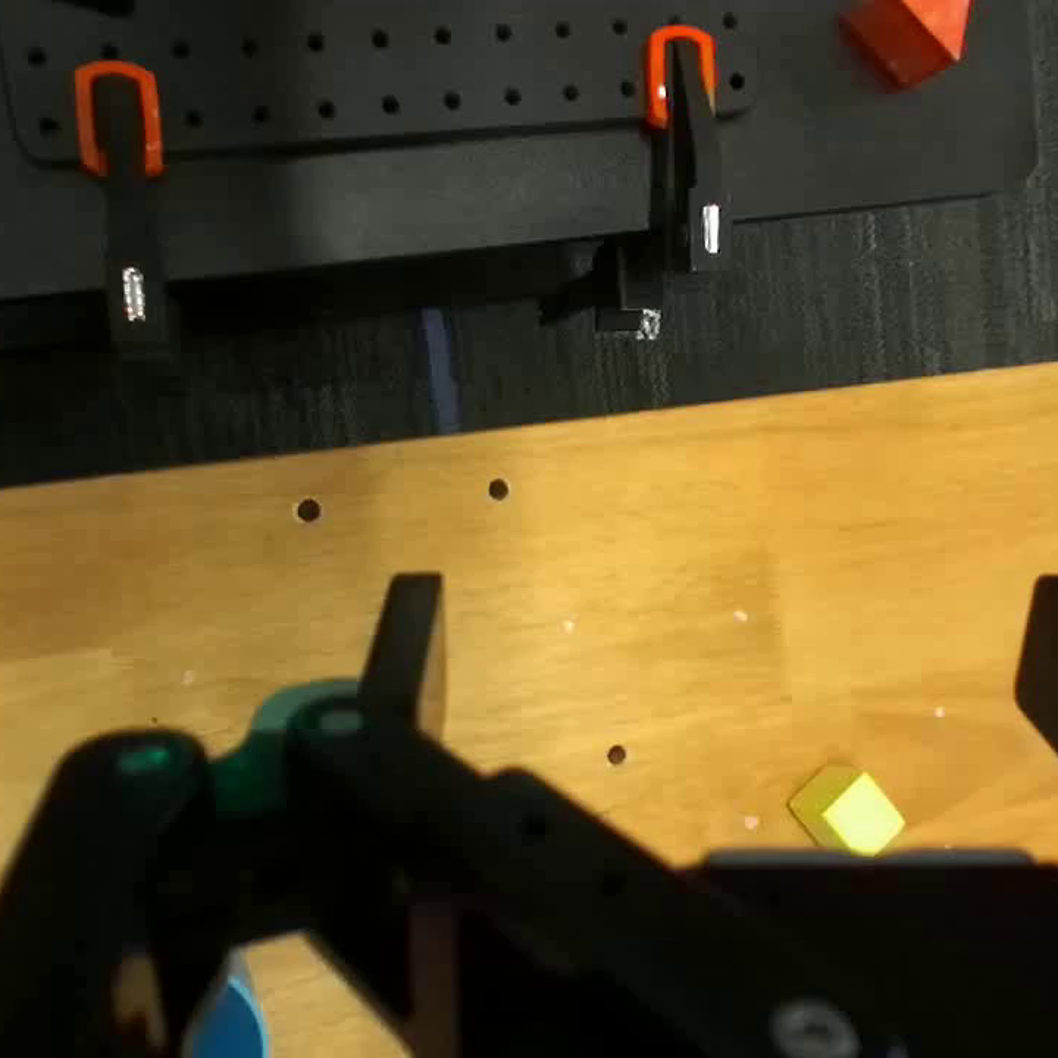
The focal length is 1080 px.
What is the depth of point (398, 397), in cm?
124.7
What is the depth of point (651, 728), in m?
0.509
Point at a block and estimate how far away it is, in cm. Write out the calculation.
Pixel: (842, 805)
Edge pixels: (815, 840), (879, 786)
Size in the image = sqrt((879 - 815)^2 + (840 - 786)^2) = 84 px
Real size: about 4.0 cm
Distance = focal length * real size / size in the image = 1080 * 4.0 / 84 = 51.4 cm
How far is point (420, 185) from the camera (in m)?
0.475
